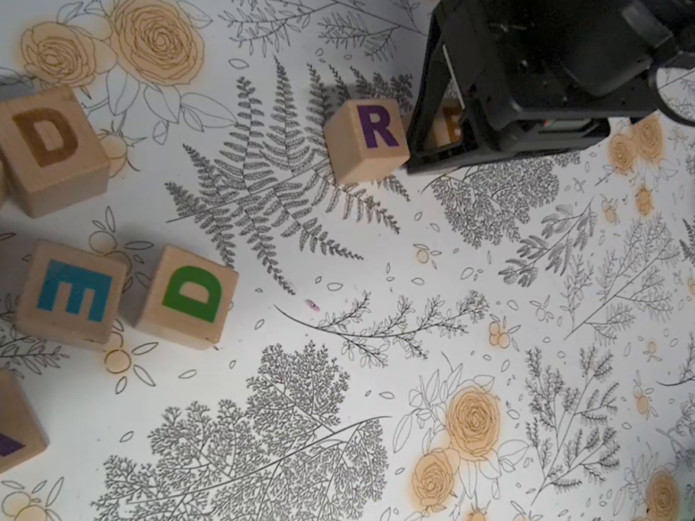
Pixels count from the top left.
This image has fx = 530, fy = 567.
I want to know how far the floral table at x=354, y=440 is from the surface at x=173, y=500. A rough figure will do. ~9 cm
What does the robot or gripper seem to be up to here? Handling lettered blocks
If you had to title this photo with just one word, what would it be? Letters
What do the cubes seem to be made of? Light-coloured wood
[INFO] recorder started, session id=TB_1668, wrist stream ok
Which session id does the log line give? The session id in the log is TB_1668.
